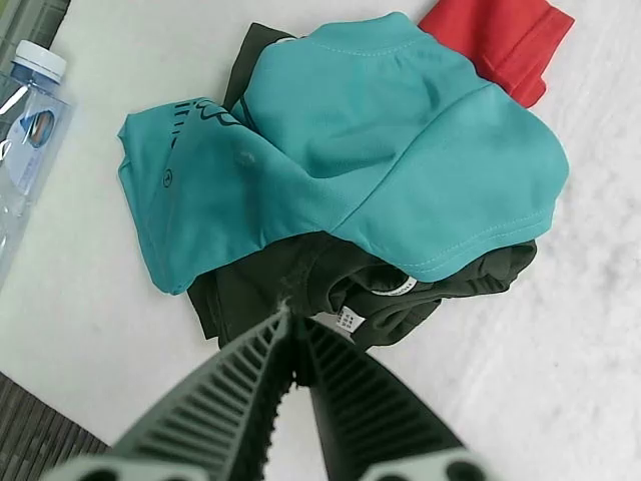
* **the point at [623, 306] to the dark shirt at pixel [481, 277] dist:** 8.0 cm.
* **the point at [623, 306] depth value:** 25.5 cm.
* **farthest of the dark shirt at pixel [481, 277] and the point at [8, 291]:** The point at [8, 291].
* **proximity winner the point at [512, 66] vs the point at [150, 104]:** The point at [512, 66].
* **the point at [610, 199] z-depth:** 26.1 cm.
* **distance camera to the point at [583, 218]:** 26.4 cm.
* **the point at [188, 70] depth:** 33.6 cm.
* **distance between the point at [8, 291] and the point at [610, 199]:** 43.2 cm.
